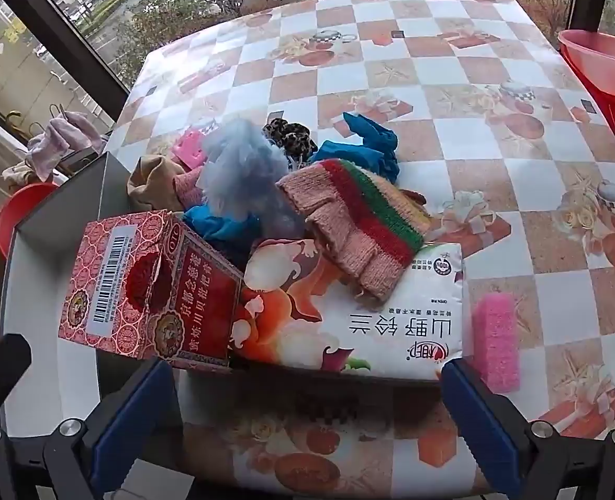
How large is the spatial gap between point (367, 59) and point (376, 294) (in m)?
0.358

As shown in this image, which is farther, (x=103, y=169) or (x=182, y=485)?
(x=182, y=485)

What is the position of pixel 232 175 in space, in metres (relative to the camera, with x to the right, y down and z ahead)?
(-0.048, -0.048, 0.200)

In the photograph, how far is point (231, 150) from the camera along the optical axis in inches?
7.85

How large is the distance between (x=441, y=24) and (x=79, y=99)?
1.476m

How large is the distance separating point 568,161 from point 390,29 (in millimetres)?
331

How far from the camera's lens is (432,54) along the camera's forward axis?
369 mm

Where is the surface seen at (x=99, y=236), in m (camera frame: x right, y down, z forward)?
(-0.126, -0.010, 0.166)

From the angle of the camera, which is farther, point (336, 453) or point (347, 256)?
point (336, 453)

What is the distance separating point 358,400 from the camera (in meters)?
0.230

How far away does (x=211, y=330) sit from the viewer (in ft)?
0.628

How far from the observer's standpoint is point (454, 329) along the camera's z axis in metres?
0.178

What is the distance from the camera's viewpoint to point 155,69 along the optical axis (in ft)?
1.777

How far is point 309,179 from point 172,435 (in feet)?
0.839

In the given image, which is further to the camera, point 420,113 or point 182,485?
point 182,485

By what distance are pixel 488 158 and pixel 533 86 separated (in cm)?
17.0

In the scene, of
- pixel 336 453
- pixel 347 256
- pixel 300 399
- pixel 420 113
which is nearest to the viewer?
pixel 347 256

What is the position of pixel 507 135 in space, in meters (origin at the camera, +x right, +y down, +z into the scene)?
(0.221, -0.129, 0.293)

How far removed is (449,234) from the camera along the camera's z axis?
0.269 meters

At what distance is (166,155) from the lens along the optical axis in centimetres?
41.3

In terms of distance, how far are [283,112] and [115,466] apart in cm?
39.8

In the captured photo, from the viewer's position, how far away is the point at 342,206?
0.196m

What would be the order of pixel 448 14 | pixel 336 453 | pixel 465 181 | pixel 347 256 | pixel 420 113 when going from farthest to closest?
pixel 448 14
pixel 420 113
pixel 465 181
pixel 336 453
pixel 347 256
